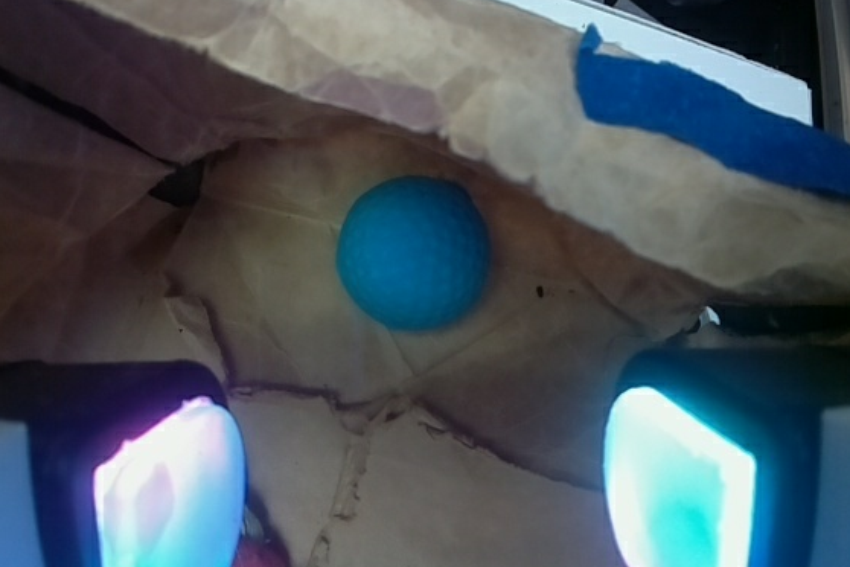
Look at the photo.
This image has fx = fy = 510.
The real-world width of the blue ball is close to 3.9 cm.
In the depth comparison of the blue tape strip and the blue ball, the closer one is the blue tape strip.
